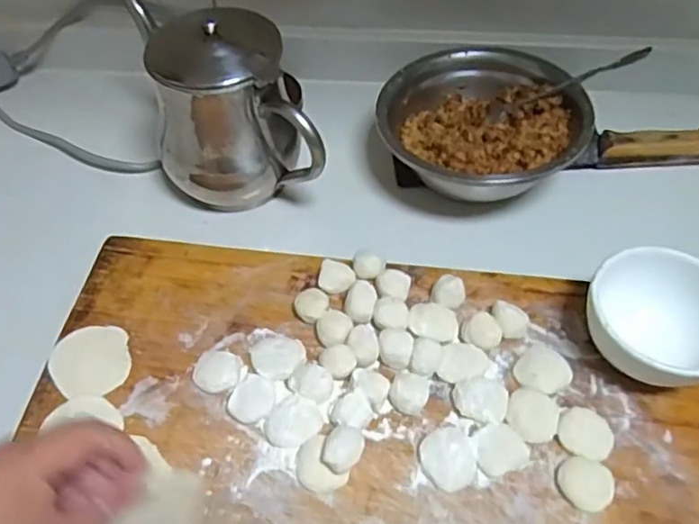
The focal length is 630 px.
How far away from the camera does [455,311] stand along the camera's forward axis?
47.0cm

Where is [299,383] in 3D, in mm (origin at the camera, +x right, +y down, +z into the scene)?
(-33, 81, 418)

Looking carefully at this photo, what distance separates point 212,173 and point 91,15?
28.3cm

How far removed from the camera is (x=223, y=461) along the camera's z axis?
1.313 feet

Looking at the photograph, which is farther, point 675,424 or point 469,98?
point 469,98

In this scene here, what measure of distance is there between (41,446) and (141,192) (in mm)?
338

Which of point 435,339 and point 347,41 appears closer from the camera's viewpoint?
point 435,339

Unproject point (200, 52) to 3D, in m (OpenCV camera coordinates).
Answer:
(-0.114, -0.160, 0.480)

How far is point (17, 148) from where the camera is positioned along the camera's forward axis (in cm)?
61.6

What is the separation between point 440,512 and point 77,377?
25.8cm

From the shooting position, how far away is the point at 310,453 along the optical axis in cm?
39.7

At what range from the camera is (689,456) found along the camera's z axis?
0.410m

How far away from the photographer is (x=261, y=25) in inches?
19.12

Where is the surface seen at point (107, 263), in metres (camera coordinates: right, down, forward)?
(-0.190, 0.001, 0.491)

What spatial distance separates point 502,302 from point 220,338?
0.204 metres

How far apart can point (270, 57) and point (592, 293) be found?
0.930ft

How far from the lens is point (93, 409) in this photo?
1.367ft

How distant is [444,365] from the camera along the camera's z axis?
1.425ft

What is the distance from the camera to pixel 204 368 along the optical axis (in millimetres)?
431

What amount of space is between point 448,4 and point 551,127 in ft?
0.841

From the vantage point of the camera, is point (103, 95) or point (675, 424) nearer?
point (675, 424)

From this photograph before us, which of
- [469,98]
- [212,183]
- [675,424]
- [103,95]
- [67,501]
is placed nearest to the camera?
[67,501]

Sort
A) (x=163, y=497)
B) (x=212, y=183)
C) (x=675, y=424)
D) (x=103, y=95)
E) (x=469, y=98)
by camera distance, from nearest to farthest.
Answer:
(x=163, y=497) → (x=675, y=424) → (x=212, y=183) → (x=469, y=98) → (x=103, y=95)
